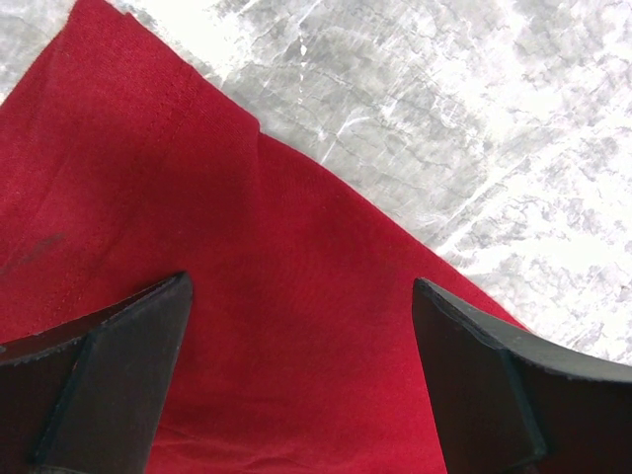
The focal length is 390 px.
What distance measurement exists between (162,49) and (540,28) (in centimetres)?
15.7

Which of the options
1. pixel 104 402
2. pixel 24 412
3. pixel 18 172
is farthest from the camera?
pixel 18 172

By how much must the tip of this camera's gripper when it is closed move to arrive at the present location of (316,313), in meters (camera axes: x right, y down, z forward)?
(0.007, 0.016, 0.025)

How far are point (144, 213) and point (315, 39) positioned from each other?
0.09m

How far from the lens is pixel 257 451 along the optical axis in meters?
0.19

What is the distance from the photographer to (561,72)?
0.18 metres

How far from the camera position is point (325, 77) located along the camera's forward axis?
0.14 m

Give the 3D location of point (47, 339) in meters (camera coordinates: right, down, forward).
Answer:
(-0.058, 0.022, 0.084)

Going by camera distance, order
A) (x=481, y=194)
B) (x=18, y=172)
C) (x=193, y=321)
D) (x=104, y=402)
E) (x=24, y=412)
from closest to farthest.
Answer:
(x=24, y=412) < (x=104, y=402) < (x=18, y=172) < (x=193, y=321) < (x=481, y=194)

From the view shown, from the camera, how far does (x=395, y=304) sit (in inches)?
7.38

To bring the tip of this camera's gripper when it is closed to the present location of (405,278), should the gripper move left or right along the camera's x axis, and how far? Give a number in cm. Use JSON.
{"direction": "right", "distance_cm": 4.9}

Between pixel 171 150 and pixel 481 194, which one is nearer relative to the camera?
pixel 171 150

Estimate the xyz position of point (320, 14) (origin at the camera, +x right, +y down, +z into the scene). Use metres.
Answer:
(0.002, -0.080, 0.136)

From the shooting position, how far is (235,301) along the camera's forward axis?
16.1 cm

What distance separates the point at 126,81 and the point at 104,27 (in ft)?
0.05

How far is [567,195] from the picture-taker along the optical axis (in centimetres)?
20.6

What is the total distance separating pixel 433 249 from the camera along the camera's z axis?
0.621 feet

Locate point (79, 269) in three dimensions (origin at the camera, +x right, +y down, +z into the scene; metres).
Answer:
(-0.084, 0.011, 0.137)

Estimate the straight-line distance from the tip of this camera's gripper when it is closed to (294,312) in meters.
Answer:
0.03

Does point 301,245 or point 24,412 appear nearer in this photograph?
point 24,412

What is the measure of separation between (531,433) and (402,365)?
139 millimetres

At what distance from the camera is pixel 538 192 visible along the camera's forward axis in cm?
19.9

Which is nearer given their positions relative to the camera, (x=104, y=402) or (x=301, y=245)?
(x=104, y=402)

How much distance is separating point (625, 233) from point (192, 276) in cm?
25.3

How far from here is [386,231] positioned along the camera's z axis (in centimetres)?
17.3

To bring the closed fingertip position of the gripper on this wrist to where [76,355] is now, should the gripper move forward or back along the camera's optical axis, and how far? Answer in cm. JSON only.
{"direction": "back", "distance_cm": 7.0}

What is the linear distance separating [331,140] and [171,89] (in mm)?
61
